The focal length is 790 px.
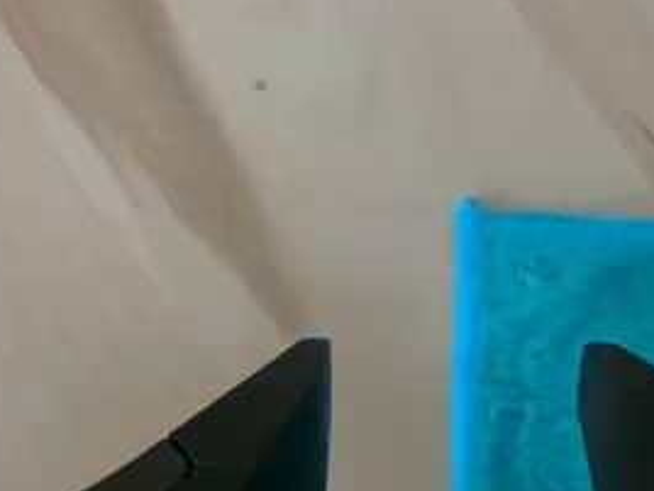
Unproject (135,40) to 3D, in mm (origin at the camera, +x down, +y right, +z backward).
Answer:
(-39, -36, -155)

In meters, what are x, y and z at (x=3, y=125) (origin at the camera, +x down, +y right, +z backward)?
(-0.023, -0.060, -0.154)

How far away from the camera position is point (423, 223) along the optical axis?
15.1 cm

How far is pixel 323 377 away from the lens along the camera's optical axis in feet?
0.31

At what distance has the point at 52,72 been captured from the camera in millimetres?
155

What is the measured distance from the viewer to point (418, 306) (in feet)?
0.49

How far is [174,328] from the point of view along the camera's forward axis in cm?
14.9

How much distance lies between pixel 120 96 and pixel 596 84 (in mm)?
93

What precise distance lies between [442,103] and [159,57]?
0.06m

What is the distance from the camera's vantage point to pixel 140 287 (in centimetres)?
15.0

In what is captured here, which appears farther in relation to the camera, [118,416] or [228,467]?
[118,416]

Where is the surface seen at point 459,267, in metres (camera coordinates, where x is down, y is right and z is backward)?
(0.004, 0.025, -0.149)

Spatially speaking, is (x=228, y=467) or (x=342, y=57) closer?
(x=228, y=467)

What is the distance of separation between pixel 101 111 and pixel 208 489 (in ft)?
0.34

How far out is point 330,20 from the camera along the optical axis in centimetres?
15.5

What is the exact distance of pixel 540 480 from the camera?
144 millimetres

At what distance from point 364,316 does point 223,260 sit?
0.093 feet

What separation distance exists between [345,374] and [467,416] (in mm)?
24

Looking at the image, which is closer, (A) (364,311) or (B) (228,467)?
(B) (228,467)

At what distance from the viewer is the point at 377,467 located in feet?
0.48
